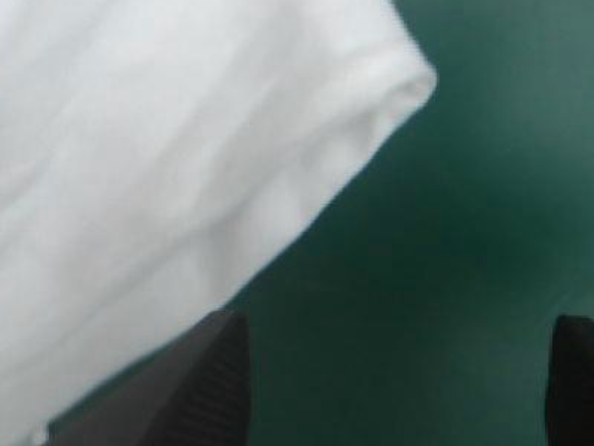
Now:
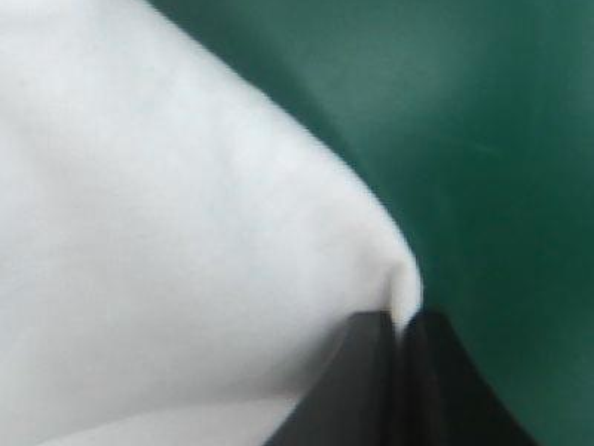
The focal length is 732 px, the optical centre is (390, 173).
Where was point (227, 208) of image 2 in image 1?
[192, 12]
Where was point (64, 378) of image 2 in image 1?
[57, 170]
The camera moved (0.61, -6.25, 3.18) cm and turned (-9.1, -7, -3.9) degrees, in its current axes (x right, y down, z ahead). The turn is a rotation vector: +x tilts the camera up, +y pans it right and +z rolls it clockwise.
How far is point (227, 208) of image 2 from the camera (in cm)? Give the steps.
Match in image 1: (192, 12)
Lens distortion: small
With the camera's turn undone = (192, 12) rotated by (9.1, 7, 3.9) degrees = (294, -120)
Disparity in y = -120 - 208 = -328 px
Pixels from centre = -120 - 173 = -293 px
Depth = (focal length * move down - pixels from centre * move ahead) / disparity = (732 * (-6.25) - (-293) * 3.18) / (-328) = (-4575 - (-931.74)) / (-328) = -3643.26 / (-328) = 11.1 cm
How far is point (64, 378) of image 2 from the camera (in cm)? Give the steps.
Match in image 1: (57, 170)
Lens distortion: small
With the camera's turn undone = (57, 170) rotated by (9.1, 7, 3.9) degrees = (160, 36)
Disparity in y = 36 - 378 = -342 px
Pixels from centre = 36 - 173 = -137 px
Depth = (focal length * move down - pixels from centre * move ahead) / disparity = (732 * (-6.25) - (-137) * 3.18) / (-342) = (-4575 - (-435.66)) / (-342) = -4139.34 / (-342) = 12.1 cm
